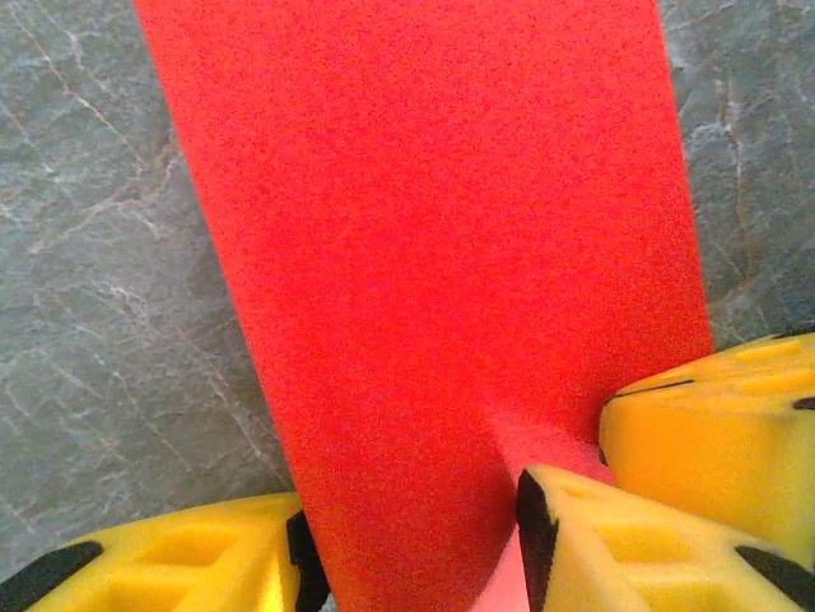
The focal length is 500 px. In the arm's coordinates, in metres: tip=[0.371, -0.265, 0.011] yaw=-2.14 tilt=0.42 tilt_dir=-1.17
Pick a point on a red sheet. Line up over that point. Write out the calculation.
Red sheet: pixel (439, 184)
Spot straight below the gripper: (407, 492)
Error right in the picture ≈ 0.006 m
Error up in the picture ≈ 0.056 m
Picture right, in the arm's axes = (cos(yaw), sin(yaw)) = (cos(-2.14), sin(-2.14)) = (-0.539, -0.842)
Picture up, in the arm's axes = (-sin(yaw), cos(yaw)) = (0.842, -0.539)
Move = error right × picture right + error up × picture up = 0.006 × (-0.539, -0.842) + 0.056 × (0.842, -0.539) = (0.044, -0.035) m
Target = tip + move = (0.371, -0.265) + (0.044, -0.035) = (0.415, -0.300) m
Distance to move = √(0.044² + (-0.035)²) = 0.056 m
Lined up to begin with (within 0.02 m)? 0.056 ≥ 0.02, so no
